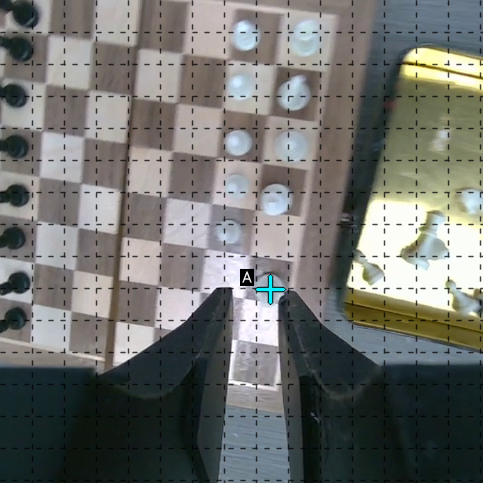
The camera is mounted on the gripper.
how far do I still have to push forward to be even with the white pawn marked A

8 centimetres

